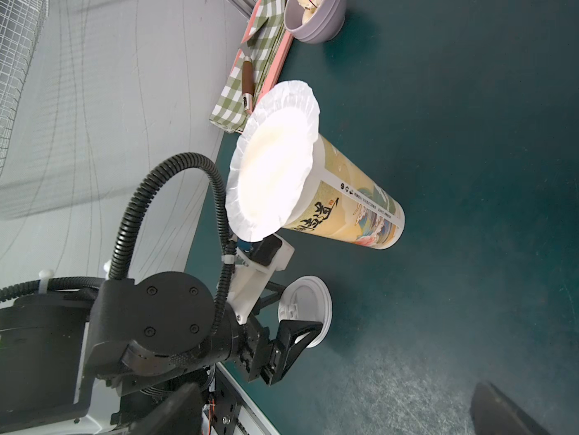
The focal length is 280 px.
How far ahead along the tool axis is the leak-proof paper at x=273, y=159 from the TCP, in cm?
That'd be 16.0 cm.

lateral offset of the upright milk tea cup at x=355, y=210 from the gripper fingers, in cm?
Around 2.3 cm to the right.

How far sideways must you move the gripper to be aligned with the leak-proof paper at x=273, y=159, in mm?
Close to 44 mm to the left.

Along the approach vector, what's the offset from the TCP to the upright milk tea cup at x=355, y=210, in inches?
About 6.7 in.

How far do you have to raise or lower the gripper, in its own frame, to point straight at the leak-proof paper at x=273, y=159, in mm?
Move the gripper 46 mm up.

